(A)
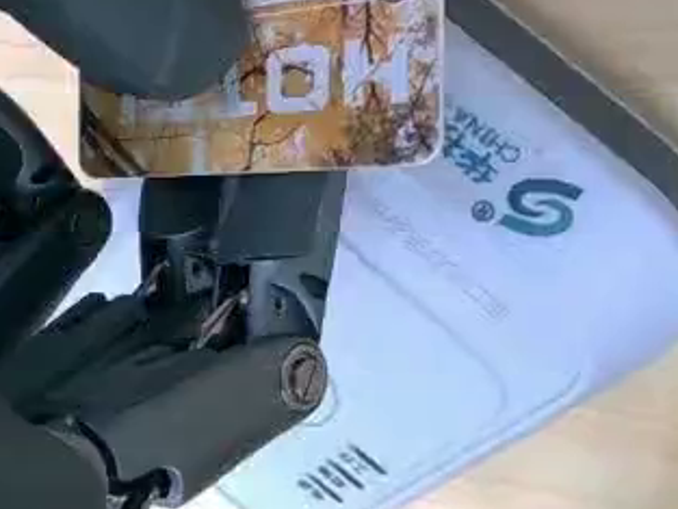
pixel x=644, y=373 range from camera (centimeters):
18.2
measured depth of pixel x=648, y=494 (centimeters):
19.9
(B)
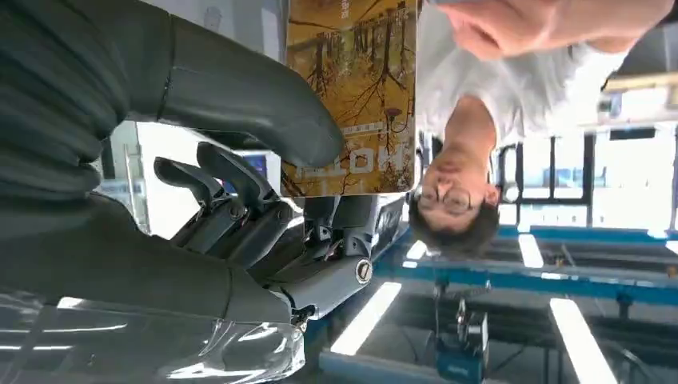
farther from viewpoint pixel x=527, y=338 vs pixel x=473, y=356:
pixel x=527, y=338
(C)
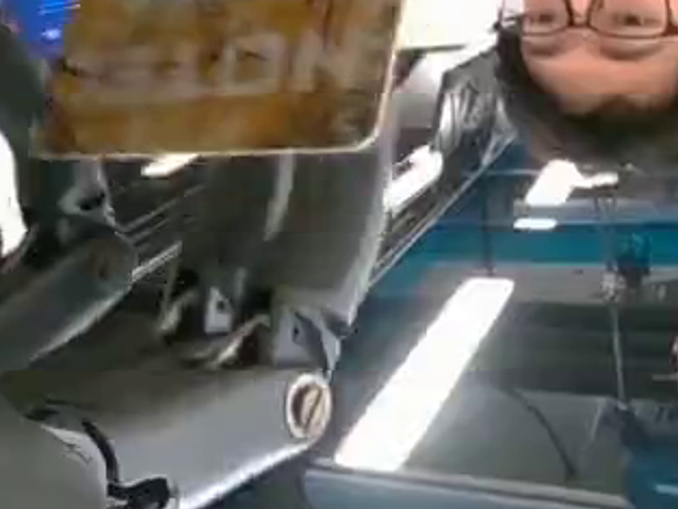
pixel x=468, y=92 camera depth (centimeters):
535.0
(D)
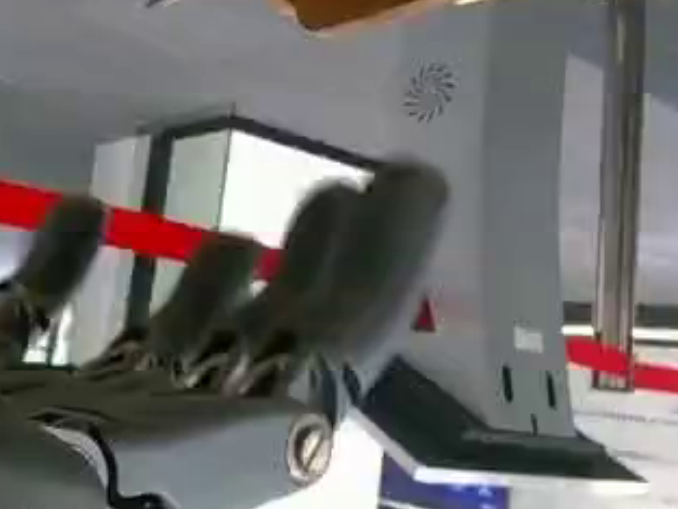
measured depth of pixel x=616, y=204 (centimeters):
181.1
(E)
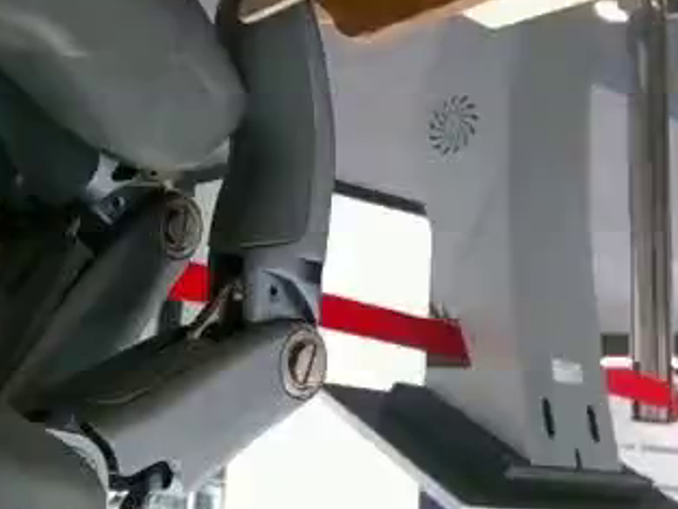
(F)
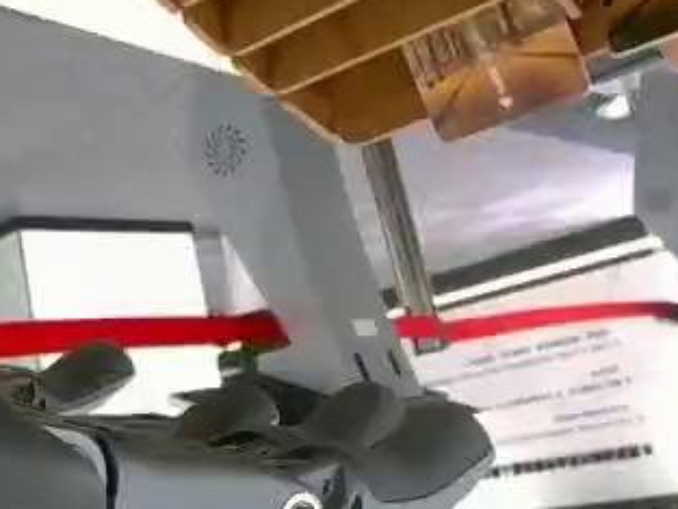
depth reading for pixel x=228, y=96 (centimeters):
159.1
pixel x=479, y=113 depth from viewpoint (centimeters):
32.2
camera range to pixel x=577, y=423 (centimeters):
770.1
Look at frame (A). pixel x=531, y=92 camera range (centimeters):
14.3
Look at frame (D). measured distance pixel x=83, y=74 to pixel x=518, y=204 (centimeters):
217.6
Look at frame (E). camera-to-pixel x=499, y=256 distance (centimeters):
129.2
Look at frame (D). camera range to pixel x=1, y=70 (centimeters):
313.0
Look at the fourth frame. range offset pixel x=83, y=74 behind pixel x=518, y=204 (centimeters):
177.7
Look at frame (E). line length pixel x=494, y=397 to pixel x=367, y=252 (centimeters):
249.3
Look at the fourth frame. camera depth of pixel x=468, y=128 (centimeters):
132.9
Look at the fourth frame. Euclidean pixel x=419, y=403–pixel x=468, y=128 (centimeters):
38.5
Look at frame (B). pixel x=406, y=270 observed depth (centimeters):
466.2
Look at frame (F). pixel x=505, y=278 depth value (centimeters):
783.1
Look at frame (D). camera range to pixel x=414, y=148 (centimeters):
140.0
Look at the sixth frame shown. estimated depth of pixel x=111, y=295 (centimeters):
371.4
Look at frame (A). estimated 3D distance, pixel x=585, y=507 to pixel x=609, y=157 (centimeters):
9.4
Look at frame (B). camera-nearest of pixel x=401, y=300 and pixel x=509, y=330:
pixel x=509, y=330
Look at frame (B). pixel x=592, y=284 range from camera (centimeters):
357.1
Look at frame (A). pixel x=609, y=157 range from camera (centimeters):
14.5
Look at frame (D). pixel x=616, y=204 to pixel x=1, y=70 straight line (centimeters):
221.2
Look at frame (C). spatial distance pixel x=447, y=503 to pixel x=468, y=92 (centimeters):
324.7
